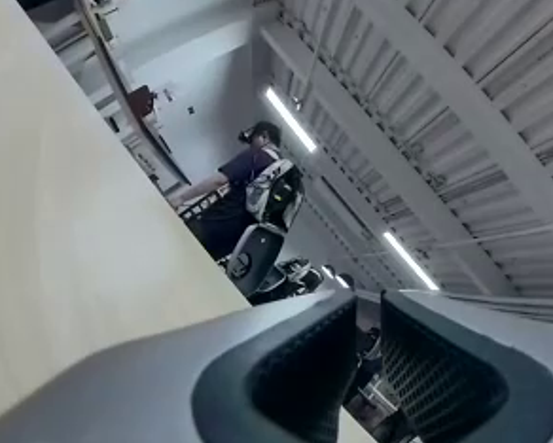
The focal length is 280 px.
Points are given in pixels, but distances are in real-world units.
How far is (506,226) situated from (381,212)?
2.31 m

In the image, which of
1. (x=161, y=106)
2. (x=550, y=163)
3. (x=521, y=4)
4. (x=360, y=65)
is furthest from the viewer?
(x=161, y=106)

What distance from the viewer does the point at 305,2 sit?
9.645 feet

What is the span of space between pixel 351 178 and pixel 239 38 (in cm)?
291.0

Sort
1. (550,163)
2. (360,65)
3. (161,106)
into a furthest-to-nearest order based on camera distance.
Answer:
(161,106), (360,65), (550,163)

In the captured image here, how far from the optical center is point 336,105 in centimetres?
343.8

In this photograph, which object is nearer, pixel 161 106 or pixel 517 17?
pixel 517 17

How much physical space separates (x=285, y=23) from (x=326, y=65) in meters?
0.96

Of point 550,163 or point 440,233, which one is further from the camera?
point 440,233

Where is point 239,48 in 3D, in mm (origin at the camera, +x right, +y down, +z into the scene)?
(-717, -2643, 4059)

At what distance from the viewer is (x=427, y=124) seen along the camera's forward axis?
8.657 feet

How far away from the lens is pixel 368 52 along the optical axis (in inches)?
103.87

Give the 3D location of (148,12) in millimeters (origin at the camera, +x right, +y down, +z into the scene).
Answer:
(-1589, -2181, 2694)

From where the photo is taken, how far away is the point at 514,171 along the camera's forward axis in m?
1.80

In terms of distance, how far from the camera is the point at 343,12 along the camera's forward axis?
2.52 meters

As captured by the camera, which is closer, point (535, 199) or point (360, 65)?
point (535, 199)

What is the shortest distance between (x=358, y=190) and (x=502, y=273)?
2.69m

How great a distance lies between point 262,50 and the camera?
4.28 m

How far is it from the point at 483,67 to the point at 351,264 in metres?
4.03

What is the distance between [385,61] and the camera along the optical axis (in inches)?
99.06

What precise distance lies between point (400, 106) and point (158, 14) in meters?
3.03

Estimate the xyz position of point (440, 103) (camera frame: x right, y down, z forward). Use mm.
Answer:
(1564, -1133, 2287)

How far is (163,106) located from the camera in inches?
159.56
